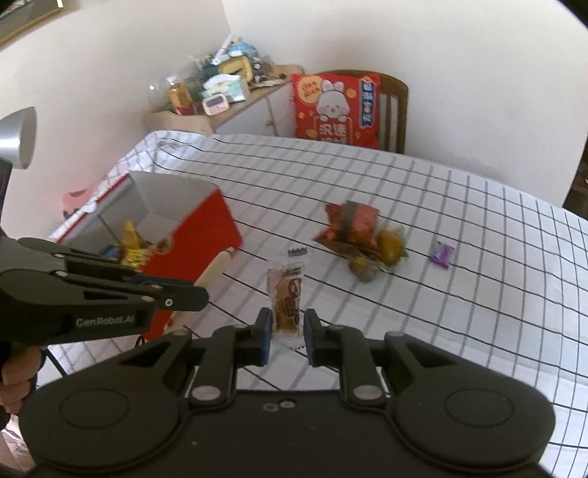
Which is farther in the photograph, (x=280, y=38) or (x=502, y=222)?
(x=280, y=38)

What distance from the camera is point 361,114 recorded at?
0.920 m

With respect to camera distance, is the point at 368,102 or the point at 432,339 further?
the point at 368,102

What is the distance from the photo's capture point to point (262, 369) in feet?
0.911

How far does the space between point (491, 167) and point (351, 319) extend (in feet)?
3.489

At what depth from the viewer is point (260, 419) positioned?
0.049 meters

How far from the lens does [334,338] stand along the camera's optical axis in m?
0.095

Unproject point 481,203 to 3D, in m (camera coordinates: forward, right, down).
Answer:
(0.369, 0.320, -0.078)

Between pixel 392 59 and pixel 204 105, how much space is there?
0.717 m

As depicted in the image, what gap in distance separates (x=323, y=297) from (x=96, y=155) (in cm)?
87.4

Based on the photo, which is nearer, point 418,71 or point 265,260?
point 265,260

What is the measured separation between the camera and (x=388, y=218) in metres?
0.387

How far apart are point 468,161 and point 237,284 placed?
1.089m

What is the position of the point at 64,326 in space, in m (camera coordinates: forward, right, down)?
(0.087, -0.101, 0.034)

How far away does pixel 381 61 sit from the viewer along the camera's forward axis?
829 mm

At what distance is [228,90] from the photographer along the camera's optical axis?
79.5 centimetres

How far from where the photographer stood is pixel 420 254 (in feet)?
1.101

